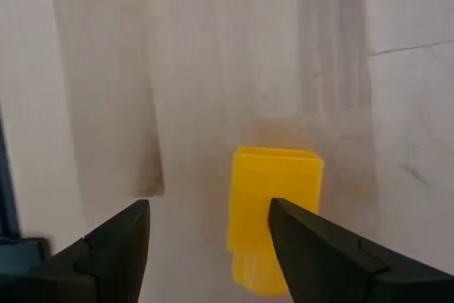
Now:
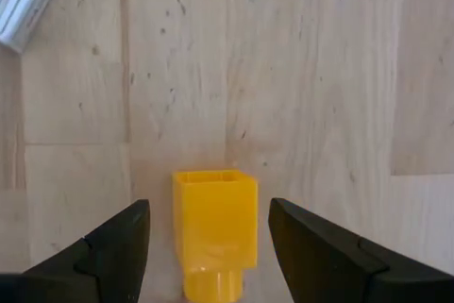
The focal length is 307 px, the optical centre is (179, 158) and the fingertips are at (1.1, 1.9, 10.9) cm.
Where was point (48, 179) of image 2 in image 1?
[400, 92]
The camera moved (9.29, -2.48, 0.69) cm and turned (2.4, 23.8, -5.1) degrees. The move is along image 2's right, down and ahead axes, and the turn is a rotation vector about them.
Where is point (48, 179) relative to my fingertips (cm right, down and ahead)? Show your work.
Same point in image 1: (400, 92)
Lens distortion: small
With the camera's turn undone = (400, 92) rotated by (-2.4, -23.8, 5.1) degrees = (247, 127)
Shift in x = 247 - 48 = 199 px
Pixels from centre = 247 - 179 = 68 px
Depth = (focal length × move right - pixels from centre × move ahead) / shift = (307 × 9.29 - 68 × 0.69) / 199 = (2852.03 - 46.92) / 199 = 2805.11 / 199 = 14.1 cm
Right of the camera = (x - centre x) × depth / focal length = (48 - 179) × 14.1 / 307 = -6.0 cm
Down from the camera = (y - centre y) × depth / focal length = (179 - 158) × 14.1 / 307 = 1.0 cm
Offset = (right, down, depth) - fingertips = (-6.0, 1.0, 14.1) - (1.1, 1.9, 10.9) = (-7.1, -0.9, 3.2) cm
Between the fingers? no
